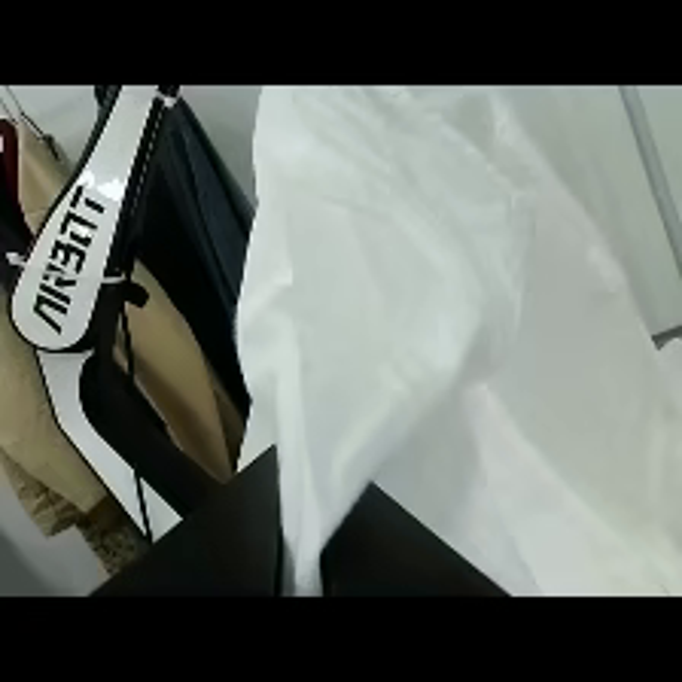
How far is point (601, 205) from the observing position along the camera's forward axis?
943 millimetres
